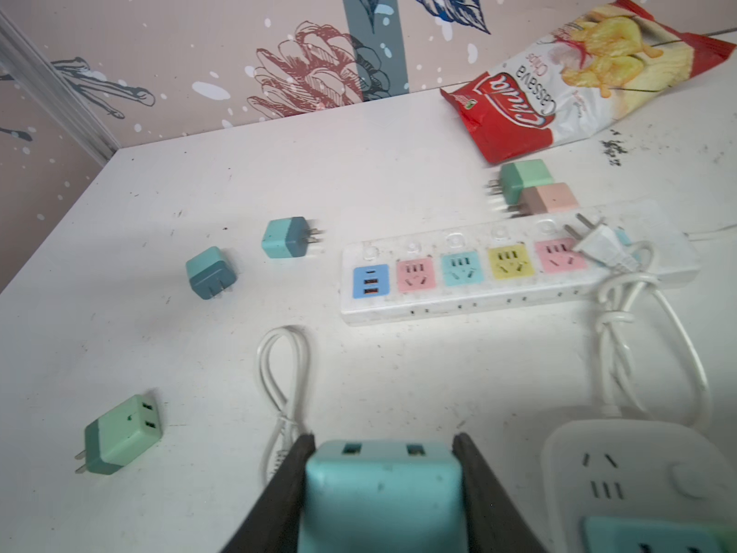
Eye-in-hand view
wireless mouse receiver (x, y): no wireless mouse receiver in this image
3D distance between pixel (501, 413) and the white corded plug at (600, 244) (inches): 5.7
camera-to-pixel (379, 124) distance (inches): 19.5
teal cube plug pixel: (383, 498)
